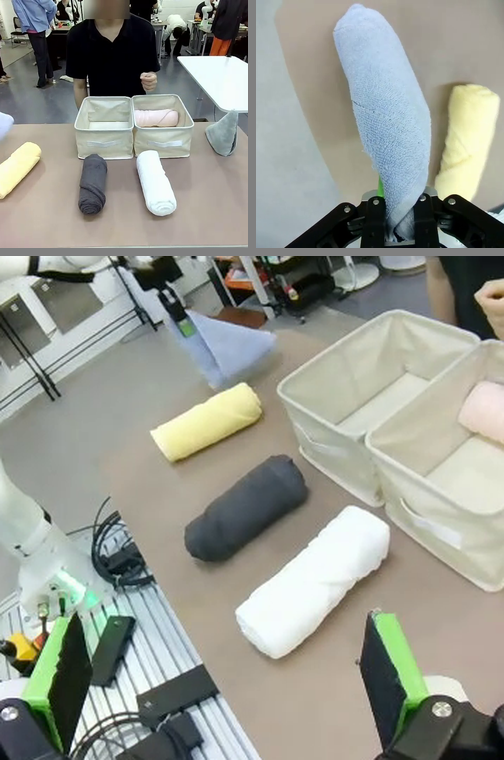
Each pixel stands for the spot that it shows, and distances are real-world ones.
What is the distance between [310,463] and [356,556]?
0.902 feet

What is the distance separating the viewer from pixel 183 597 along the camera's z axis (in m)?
0.770

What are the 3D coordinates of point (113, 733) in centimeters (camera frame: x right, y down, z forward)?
(-23.2, 39.0, 79.8)

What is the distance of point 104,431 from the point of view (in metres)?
3.074

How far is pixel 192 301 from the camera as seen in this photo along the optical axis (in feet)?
13.355

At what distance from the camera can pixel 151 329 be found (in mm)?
4020

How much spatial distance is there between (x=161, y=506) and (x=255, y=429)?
9.33 inches

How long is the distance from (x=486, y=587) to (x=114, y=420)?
288.5cm

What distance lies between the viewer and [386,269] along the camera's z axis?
3172mm

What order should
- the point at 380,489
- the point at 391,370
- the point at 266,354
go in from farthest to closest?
the point at 266,354 → the point at 391,370 → the point at 380,489

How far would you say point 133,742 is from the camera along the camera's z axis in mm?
778

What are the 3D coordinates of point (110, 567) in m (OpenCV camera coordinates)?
(-0.295, 0.127, 1.040)

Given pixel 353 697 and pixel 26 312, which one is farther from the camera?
pixel 26 312

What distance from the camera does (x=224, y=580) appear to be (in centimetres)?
76.4

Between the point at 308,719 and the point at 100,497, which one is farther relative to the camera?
the point at 100,497

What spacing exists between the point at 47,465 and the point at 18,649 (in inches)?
95.17

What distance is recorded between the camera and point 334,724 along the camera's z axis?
1.800ft

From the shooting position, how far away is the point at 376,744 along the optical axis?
514 millimetres

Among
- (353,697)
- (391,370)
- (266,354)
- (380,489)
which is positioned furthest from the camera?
(266,354)

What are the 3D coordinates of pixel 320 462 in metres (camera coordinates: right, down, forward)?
(0.111, -0.073, 0.821)

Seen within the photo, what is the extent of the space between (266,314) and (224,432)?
8.674 feet

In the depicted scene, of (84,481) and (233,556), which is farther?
(84,481)

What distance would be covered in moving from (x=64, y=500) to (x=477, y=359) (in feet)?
8.086
